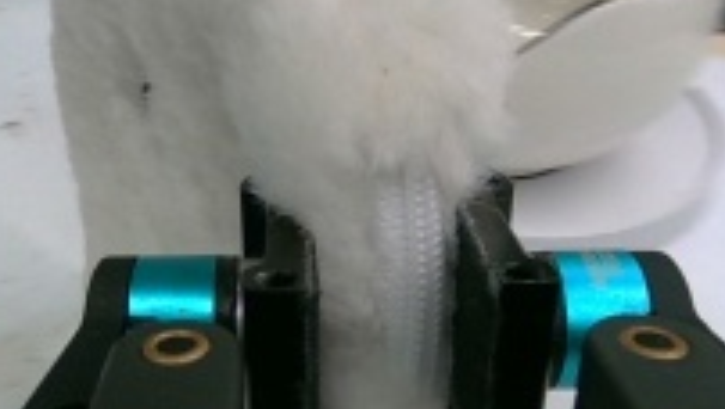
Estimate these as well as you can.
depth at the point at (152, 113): 14 cm
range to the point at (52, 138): 32 cm
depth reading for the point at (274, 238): 10 cm
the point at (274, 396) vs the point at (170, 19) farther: the point at (170, 19)
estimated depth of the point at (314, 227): 10 cm
